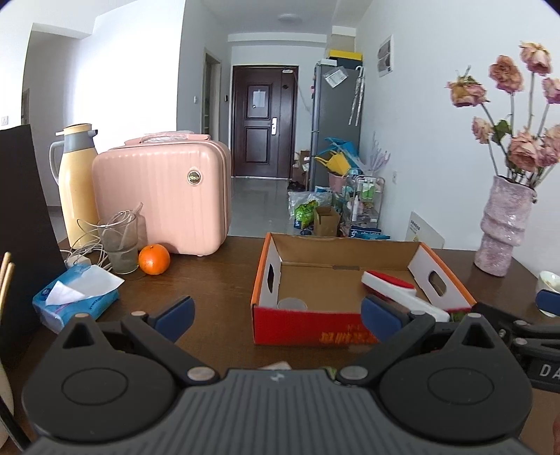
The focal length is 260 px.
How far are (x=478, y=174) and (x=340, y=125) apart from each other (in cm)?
222.2

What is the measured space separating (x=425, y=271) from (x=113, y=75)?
3385mm

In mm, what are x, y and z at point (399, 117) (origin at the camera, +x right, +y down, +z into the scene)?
(903, -861, 1666)

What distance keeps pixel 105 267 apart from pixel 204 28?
11.596 ft

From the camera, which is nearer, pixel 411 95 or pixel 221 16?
pixel 411 95

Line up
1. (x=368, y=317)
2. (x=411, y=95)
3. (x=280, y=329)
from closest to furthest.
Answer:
(x=368, y=317) → (x=280, y=329) → (x=411, y=95)

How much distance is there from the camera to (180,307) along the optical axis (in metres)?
0.12

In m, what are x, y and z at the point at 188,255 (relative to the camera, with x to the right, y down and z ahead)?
(-0.199, 0.049, 0.555)

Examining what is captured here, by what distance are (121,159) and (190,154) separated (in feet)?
0.51

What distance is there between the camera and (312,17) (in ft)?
9.08

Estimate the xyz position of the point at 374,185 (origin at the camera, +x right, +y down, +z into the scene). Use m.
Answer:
(0.772, -0.386, 1.984)

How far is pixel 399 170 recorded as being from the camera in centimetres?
170.6

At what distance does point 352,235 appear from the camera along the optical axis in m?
1.98

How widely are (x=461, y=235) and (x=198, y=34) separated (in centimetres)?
339.4

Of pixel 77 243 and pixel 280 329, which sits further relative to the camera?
pixel 77 243

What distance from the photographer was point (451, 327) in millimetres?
79

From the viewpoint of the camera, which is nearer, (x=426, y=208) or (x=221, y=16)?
(x=426, y=208)

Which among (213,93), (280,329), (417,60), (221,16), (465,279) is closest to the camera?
(280,329)

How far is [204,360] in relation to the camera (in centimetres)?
30.3

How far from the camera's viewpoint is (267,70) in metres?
4.07

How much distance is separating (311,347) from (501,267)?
547 millimetres

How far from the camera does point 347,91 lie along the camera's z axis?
262.9 centimetres

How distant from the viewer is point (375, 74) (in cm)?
214.6
